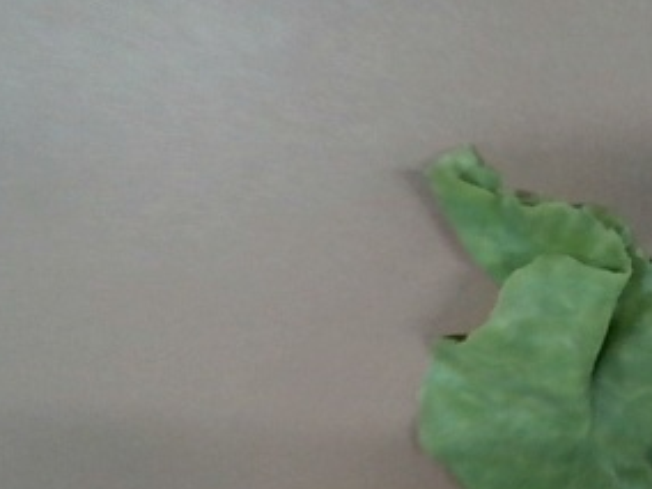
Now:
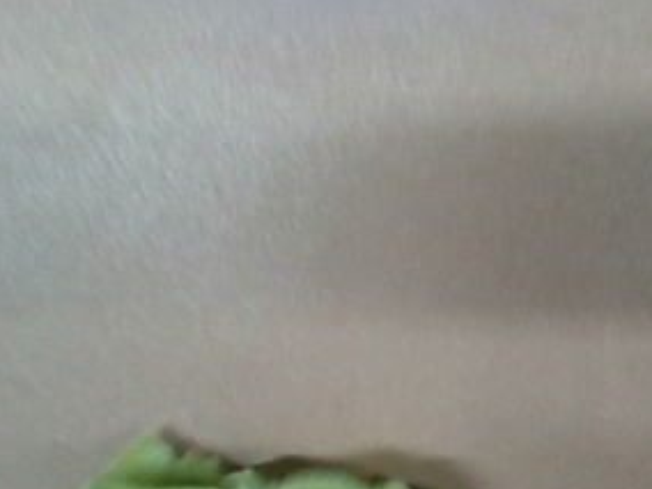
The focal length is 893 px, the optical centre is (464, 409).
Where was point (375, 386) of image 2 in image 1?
[591, 154]
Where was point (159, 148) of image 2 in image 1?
[489, 20]
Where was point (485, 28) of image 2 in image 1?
out of view
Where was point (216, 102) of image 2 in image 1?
out of view
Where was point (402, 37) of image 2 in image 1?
out of view
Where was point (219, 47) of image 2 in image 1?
out of view
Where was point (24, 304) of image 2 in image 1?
[405, 104]
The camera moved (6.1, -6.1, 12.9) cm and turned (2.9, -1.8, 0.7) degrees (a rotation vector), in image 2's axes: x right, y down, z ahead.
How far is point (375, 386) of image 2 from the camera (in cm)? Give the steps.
In image 1: (591, 154)
Lens distortion: small
Without the rotation = (591, 154) rotated by (-2.9, 1.8, -0.7) degrees = (615, 199)
Shift in x = 615 - 375 = 240 px
Pixels from centre = 615 - 464 = 151 px
Depth = (focal length · move right - pixels from centre · move ahead) / shift = (893 · 6.1 - 151 · 12.9) / 240 = (5447.3 - 1947.9) / 240 = 3499.4 / 240 = 14.6 cm
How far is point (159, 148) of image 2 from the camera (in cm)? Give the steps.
In image 1: (489, 20)
Lens distortion: small
Without the rotation = (489, 20) rotated by (-2.9, 1.8, -0.7) degrees = (512, 72)
Shift in x = 512 - 159 = 353 px
Pixels from centre = 512 - 464 = 48 px
Depth = (focal length · move right - pixels from centre · move ahead) / shift = (893 · 6.1 - 48 · 12.9) / 353 = (5447.3 - 619.2) / 353 = 4828.1 / 353 = 13.7 cm
